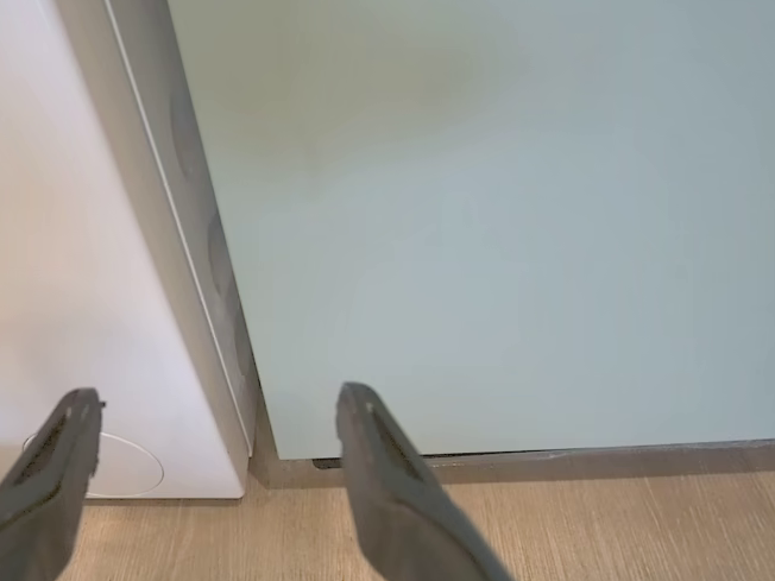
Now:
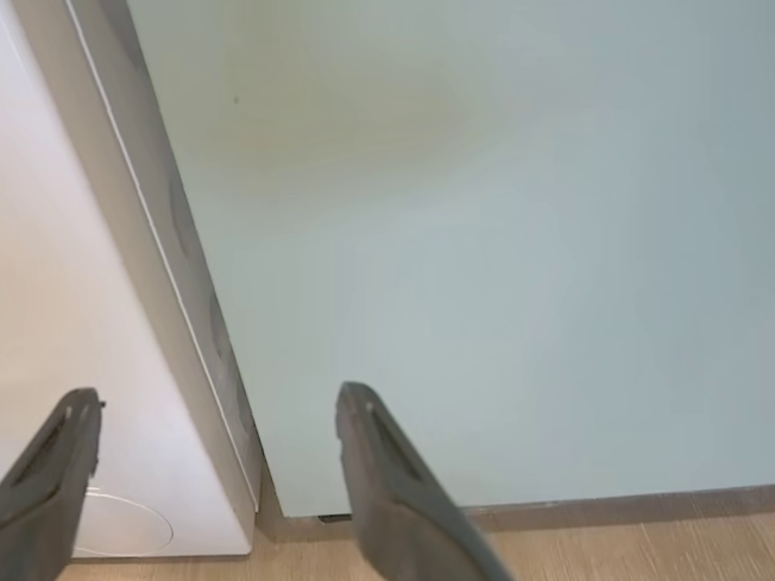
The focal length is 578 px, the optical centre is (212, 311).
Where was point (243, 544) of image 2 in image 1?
[236, 488]
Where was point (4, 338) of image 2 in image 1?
out of view
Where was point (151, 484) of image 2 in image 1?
[143, 422]
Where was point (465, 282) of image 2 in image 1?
[493, 204]
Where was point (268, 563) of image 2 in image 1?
[260, 508]
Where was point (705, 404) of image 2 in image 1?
[732, 351]
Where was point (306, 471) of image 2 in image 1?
[305, 411]
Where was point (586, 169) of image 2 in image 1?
[641, 73]
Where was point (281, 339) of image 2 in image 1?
[287, 264]
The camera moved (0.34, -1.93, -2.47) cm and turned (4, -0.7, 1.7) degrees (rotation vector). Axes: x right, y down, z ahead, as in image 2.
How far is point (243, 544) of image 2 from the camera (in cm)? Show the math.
Match in image 1: (236, 488)
Lens distortion: small
With the camera's turn undone = (236, 488) rotated by (-4, 0.7, -1.7) degrees = (250, 532)
Parallax in y = 532 − 544 = -12 px
Pixels from centre = 532 − 311 = 221 px
Depth = (focal length × move down − pixels from centre × move ahead) ÷ parallax = (578 × (-1.93) − 221 × (-2.47)) ÷ (-12) = (-1115.54 − (-545.87)) ÷ (-12) = -569.67 ÷ (-12) = 47.5 cm
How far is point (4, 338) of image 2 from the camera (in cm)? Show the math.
Match in image 1: out of view, so can't triangulate
Depth by eye ≈ 32.7 cm
